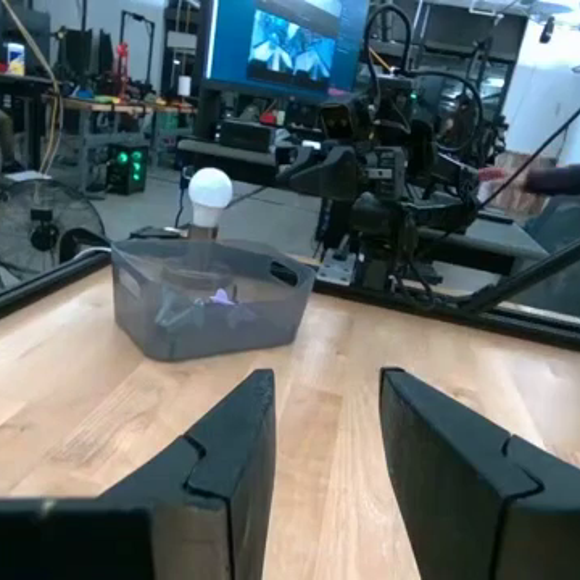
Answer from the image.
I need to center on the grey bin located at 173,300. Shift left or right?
Left
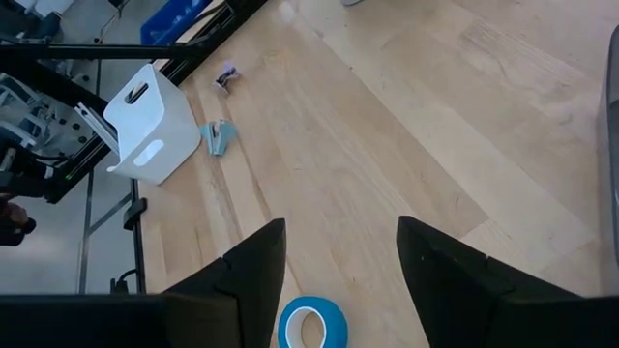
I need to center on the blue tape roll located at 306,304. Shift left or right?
Left
